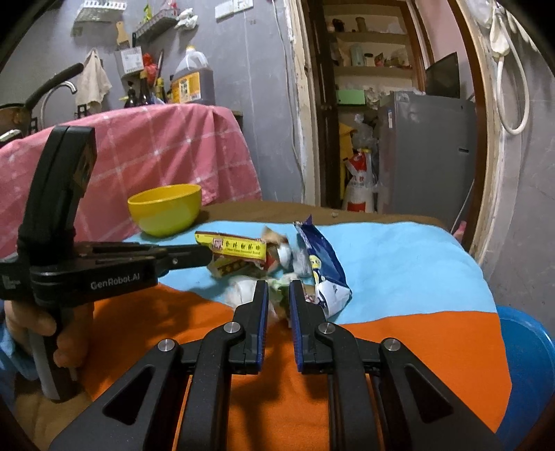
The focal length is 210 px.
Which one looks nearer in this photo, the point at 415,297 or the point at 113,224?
the point at 415,297

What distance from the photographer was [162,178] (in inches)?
16.29

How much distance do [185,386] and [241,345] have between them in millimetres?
30

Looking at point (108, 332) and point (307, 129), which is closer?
point (108, 332)

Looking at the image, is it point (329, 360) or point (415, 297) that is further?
point (415, 297)

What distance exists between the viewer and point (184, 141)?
0.448 meters

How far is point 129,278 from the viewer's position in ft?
0.325

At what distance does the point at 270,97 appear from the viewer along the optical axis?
0.628 m

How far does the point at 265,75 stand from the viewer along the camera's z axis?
595mm

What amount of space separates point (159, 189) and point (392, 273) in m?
0.420

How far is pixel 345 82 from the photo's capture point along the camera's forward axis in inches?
58.44

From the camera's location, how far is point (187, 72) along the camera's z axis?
18.58 inches

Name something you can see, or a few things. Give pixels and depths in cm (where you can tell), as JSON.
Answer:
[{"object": "crumpled white paper wad", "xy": [242, 289]}, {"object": "blue snack bag", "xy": [322, 263], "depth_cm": 17.3}, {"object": "pink checked cloth", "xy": [156, 156], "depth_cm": 38.7}]

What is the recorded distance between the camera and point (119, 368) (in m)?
0.101

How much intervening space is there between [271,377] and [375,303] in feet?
0.309

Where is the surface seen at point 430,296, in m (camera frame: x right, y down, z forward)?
(0.117, 0.049, 0.124)

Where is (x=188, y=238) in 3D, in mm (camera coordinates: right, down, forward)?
(-132, 10, 306)

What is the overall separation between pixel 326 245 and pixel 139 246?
181 mm
